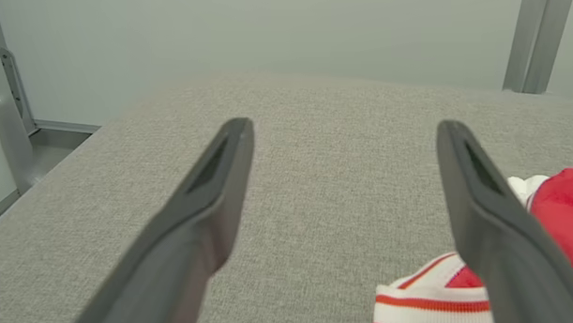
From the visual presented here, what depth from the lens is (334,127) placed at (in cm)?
40.4

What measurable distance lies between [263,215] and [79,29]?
0.74 m

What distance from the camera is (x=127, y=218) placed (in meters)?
0.33

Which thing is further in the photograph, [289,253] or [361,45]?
[361,45]

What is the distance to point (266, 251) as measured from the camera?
28.8 centimetres

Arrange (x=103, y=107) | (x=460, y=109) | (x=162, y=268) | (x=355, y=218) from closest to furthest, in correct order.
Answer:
(x=162, y=268), (x=355, y=218), (x=460, y=109), (x=103, y=107)

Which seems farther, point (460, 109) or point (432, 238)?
point (460, 109)

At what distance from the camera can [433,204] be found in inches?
12.23

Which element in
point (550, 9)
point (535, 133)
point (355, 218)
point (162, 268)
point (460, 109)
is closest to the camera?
point (162, 268)

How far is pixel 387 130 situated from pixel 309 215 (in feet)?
0.42

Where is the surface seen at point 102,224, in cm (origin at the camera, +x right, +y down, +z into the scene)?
(-12.2, 4.1, 32.3)

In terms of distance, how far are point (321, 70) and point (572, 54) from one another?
42.8 cm

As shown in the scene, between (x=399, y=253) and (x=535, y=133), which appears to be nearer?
(x=399, y=253)

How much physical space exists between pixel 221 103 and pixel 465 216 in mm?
394

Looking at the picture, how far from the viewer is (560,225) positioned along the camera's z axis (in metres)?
0.24

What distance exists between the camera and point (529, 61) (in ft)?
2.39

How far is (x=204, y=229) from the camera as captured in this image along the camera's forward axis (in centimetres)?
8.1

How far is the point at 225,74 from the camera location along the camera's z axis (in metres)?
0.54

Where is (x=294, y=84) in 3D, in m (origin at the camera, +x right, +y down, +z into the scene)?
(0.008, -0.084, 0.491)

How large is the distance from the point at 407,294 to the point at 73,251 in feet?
0.73

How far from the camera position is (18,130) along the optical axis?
776mm

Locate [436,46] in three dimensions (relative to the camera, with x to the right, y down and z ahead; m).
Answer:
(0.256, -0.196, 0.745)

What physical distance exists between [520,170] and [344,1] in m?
0.49
